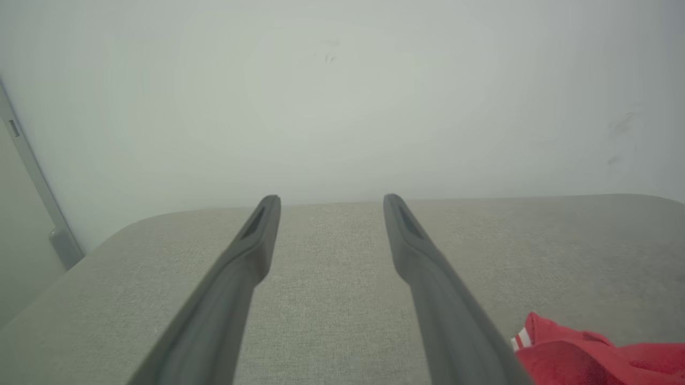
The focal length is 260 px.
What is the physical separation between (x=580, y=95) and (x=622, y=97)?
11.6 centimetres

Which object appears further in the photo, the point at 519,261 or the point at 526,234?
the point at 526,234

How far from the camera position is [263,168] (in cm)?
63.5

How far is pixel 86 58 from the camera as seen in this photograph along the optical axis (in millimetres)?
529

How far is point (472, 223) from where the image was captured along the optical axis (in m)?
0.407

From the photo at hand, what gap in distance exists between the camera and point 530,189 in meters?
0.684

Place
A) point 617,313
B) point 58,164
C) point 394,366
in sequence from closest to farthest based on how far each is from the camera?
point 394,366
point 617,313
point 58,164

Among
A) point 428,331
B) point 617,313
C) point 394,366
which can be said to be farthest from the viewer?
point 617,313

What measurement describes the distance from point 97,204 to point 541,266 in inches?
37.57

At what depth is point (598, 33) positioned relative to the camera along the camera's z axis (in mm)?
540

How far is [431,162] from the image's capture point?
643 mm

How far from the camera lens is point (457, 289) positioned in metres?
0.063

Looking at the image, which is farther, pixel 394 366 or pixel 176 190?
pixel 176 190

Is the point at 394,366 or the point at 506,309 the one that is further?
the point at 506,309

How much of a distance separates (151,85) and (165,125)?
0.087 m

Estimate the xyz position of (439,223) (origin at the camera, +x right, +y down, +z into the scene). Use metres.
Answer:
(0.154, 0.064, 0.407)

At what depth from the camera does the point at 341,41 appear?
53.3cm

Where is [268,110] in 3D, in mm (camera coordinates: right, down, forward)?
(-159, -159, 583)

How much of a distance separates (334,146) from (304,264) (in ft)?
1.134

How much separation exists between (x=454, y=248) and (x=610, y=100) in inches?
24.66

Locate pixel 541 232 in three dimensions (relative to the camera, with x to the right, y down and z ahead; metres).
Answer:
(0.297, 0.074, 0.378)

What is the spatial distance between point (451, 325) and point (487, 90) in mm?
651

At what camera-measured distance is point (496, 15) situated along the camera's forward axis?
0.522 metres
